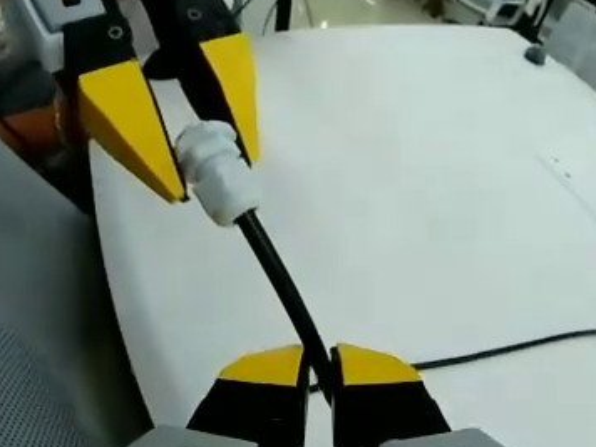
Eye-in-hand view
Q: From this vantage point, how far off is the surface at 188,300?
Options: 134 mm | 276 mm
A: 276 mm
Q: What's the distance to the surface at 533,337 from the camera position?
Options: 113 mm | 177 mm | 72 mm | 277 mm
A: 277 mm
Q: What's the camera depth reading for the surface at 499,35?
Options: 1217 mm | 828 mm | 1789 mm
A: 828 mm
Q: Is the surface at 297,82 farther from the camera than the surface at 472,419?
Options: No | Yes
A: Yes
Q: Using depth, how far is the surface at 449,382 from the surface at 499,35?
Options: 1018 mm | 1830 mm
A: 1018 mm
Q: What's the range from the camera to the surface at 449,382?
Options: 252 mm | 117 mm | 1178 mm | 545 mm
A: 252 mm
